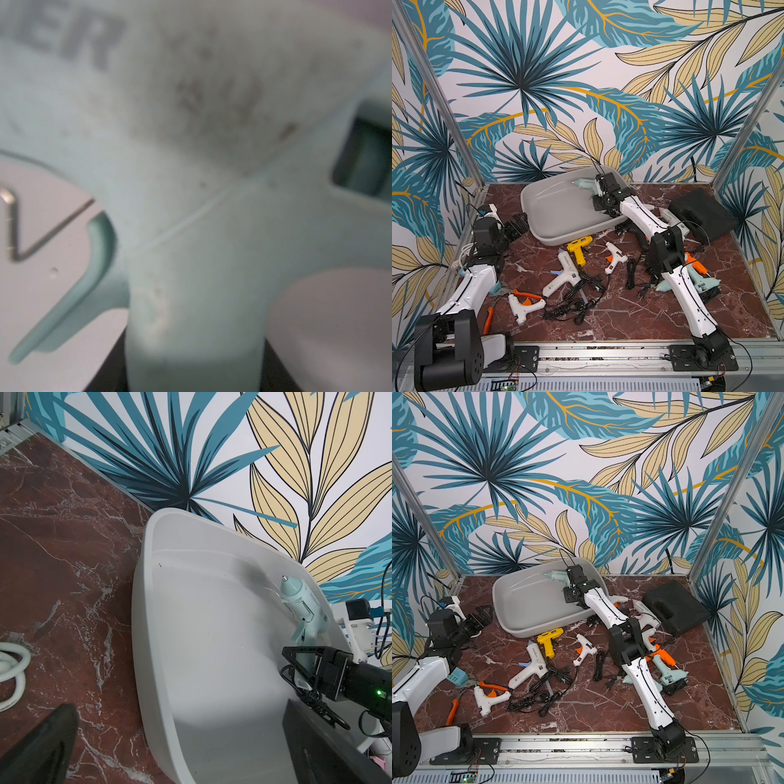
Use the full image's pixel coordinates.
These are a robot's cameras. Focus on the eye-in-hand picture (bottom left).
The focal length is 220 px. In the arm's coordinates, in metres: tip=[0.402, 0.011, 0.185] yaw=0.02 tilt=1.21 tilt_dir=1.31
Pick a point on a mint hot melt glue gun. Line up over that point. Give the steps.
Mint hot melt glue gun: pixel (303, 604)
Going straight down, the gripper lands at: (73, 740)
Offset right in the picture ~ 0.312 m
Offset up in the picture ~ 0.197 m
Picture right, in the arm's axes = (cos(yaw), sin(yaw)) = (cos(0.02), sin(0.02)) = (1.000, 0.020)
Picture up, in the arm's axes = (-sin(yaw), cos(yaw)) = (-0.020, 1.000)
Move = offset right * picture right + offset up * picture up = 0.312 * (1.000, 0.020) + 0.197 * (-0.020, 1.000) = (0.308, 0.203) m
New position = tip + move = (0.402, 0.011) + (0.308, 0.203) = (0.710, 0.214) m
Distance to move = sqrt(0.308**2 + 0.203**2) = 0.369 m
Lined up before moving (within 0.02 m)? 0.369 >= 0.02, so no
